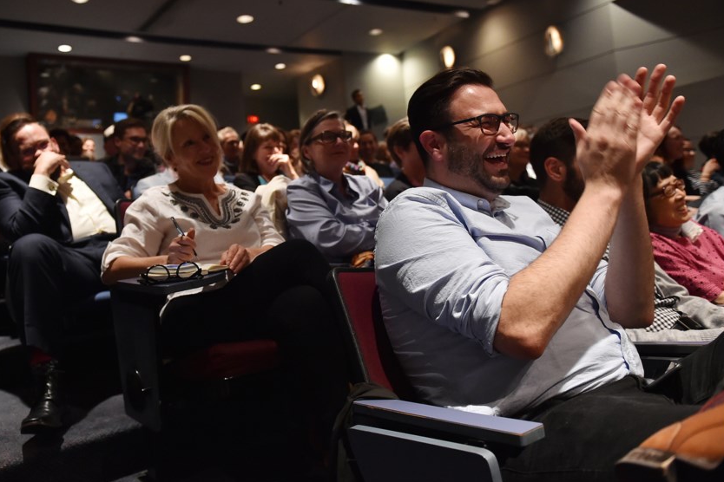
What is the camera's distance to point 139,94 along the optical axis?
914 centimetres

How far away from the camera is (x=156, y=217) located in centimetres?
221

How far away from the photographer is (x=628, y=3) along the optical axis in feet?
22.1

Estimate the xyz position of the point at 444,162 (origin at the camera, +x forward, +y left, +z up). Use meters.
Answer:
(1.40, -0.18, 0.18)

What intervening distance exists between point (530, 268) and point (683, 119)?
6.66m

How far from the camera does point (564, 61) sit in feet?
24.2

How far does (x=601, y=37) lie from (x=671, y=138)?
3047 mm

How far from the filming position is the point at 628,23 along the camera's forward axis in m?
6.74

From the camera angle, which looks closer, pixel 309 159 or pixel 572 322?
pixel 572 322

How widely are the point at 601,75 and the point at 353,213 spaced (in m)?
5.25

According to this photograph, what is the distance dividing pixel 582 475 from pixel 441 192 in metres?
0.61

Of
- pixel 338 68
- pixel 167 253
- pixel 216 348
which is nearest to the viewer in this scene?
pixel 216 348

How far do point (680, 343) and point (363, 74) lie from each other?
8901mm

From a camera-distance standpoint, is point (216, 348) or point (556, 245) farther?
point (216, 348)

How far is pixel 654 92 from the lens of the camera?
1.20m

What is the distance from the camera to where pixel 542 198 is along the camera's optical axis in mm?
2360

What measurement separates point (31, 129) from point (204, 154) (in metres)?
0.98

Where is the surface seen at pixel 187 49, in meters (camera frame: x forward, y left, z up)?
(8.75, 2.45, 2.68)

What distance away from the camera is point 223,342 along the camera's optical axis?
6.29 feet

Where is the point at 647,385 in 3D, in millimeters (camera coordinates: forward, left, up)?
(1209, -546, -277)

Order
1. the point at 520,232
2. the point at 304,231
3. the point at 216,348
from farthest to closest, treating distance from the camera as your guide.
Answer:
the point at 304,231, the point at 216,348, the point at 520,232

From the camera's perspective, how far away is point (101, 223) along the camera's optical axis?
2.79 m

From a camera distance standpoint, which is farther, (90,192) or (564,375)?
(90,192)
